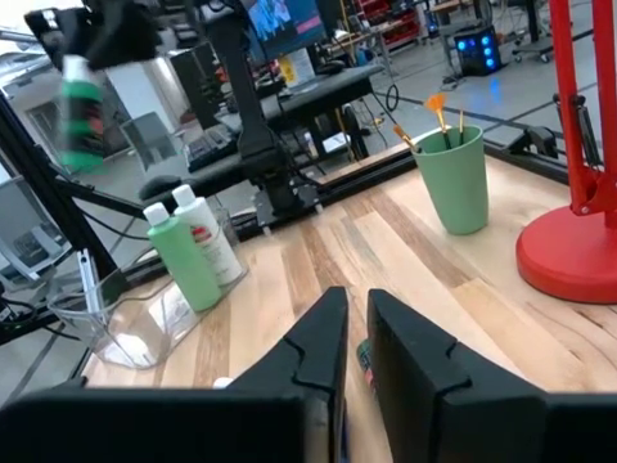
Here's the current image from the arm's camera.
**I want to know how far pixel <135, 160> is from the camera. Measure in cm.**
approximately 427.6 cm

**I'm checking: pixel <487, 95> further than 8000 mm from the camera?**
nope

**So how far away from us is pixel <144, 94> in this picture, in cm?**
approximately 444.5 cm

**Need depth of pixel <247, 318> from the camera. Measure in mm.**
approximately 563 mm

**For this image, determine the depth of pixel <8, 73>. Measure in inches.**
approximately 159.3 in

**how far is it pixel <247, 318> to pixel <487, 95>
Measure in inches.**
approximately 158.3 in

